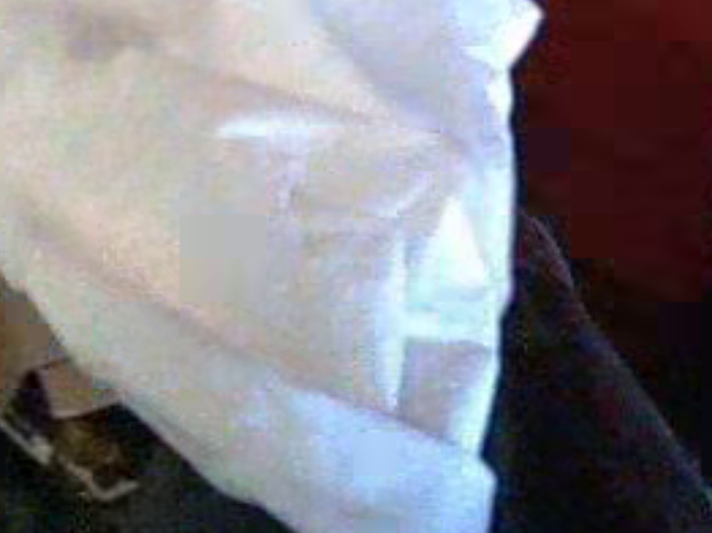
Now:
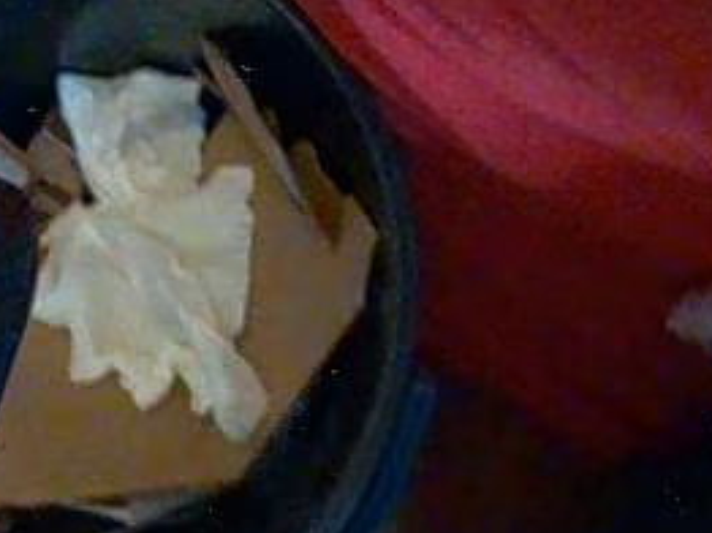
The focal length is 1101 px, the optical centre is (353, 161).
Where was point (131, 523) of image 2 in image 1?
hidden
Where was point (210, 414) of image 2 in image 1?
hidden
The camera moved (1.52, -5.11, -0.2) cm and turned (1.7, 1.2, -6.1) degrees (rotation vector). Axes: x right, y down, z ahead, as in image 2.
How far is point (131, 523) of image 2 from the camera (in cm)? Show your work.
In image 1: hidden, so can't triangulate
Depth by eye ~ 46.6 cm
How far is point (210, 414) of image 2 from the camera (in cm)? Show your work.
In image 1: hidden, so can't triangulate
Depth by eye ~ 46.6 cm
